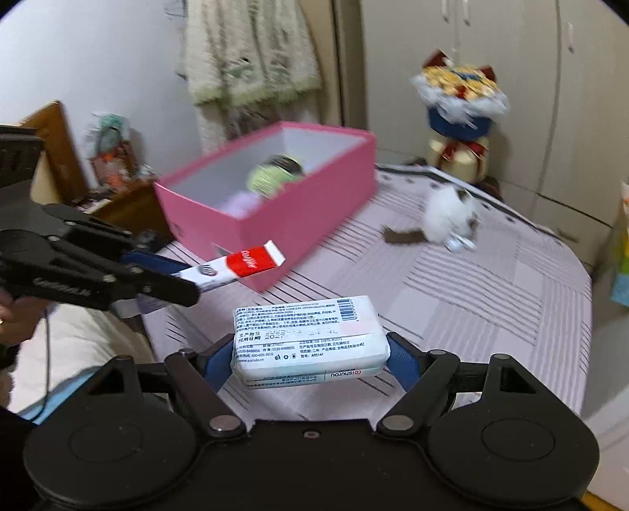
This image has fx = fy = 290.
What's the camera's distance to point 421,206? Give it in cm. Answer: about 46.1 cm
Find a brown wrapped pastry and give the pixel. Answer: not in view
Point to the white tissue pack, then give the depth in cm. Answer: 309,342, 12.9 cm
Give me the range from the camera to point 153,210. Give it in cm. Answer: about 117.8 cm
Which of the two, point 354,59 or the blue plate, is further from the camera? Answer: blue plate not visible
